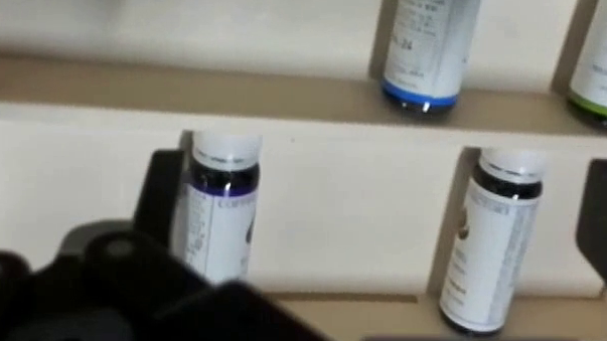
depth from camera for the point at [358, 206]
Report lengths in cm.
Roughly 26.6 cm.

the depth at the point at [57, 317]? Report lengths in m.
Roughly 0.111 m.

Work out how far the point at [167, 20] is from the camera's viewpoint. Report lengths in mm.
Roughly 218 mm.

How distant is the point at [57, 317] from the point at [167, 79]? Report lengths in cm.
Roughly 12.3 cm.

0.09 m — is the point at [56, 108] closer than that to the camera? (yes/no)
No.

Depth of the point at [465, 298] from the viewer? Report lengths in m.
Roughly 0.276 m.

